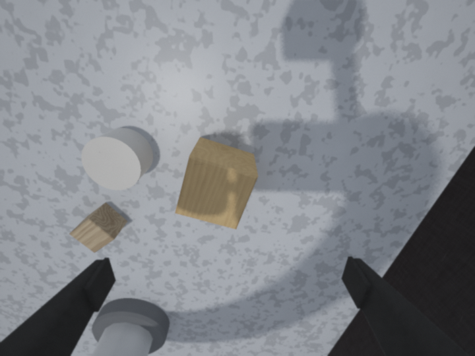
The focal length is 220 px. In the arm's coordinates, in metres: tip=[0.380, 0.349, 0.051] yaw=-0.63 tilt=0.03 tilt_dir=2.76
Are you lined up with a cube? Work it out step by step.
Cube: pixel (217, 183)
Going straight down, the gripper lands at: (232, 198)
Gap right in the picture: about -0.011 m
Gap up in the picture: about 0.012 m
Picture right, in the arm's axes = (cos(yaw), sin(yaw)) = (cos(-0.63), sin(-0.63)) = (0.808, -0.589)
Picture up, in the arm's axes = (-sin(yaw), cos(yaw)) = (0.589, 0.808)
Move = gap right * picture right + gap up * picture up = -0.011 * (0.808, -0.589) + 0.012 * (0.589, 0.808) = (-0.002, 0.016) m
Target = tip + move = (0.380, 0.349) + (-0.002, 0.016) = (0.378, 0.365) m
Length of the move = sqrt((-0.002)^2 + 0.016^2) = 0.016 m
Lined up (within 0.02 m)? 0.016 < 0.02, so yes
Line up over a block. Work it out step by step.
Block: pixel (99, 228)
Going straight down, the gripper lands at: (232, 198)
Gap right in the picture: about -0.114 m
Gap up in the picture: about -0.044 m
Picture right, in the arm's axes = (cos(yaw), sin(yaw)) = (cos(-0.63), sin(-0.63)) = (0.808, -0.589)
Picture up, in the arm's axes = (-sin(yaw), cos(yaw)) = (0.589, 0.808)
Move = gap right * picture right + gap up * picture up = -0.114 * (0.808, -0.589) + (-0.044) * (0.589, 0.808) = (-0.118, 0.032) m
Target = tip + move = (0.380, 0.349) + (-0.118, 0.032) = (0.262, 0.381) m
Length of the move = sqrt((-0.118)^2 + 0.032^2) = 0.122 m
Lined up to begin with (within 0.02 m)? 0.122 >= 0.02, so no
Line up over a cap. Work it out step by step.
Cap: pixel (117, 158)
Going straight down, the gripper lands at: (232, 198)
Gap right in the picture: about -0.085 m
Gap up in the picture: about 0.021 m
Picture right, in the arm's axes = (cos(yaw), sin(yaw)) = (cos(-0.63), sin(-0.63)) = (0.808, -0.589)
Picture up, in the arm's axes = (-sin(yaw), cos(yaw)) = (0.589, 0.808)
Move = gap right * picture right + gap up * picture up = -0.085 * (0.808, -0.589) + 0.021 * (0.589, 0.808) = (-0.056, 0.067) m
Target = tip + move = (0.380, 0.349) + (-0.056, 0.067) = (0.324, 0.416) m
Length of the move = sqrt((-0.056)^2 + 0.067^2) = 0.087 m
Lined up to begin with (within 0.02 m)? 0.087 >= 0.02, so no
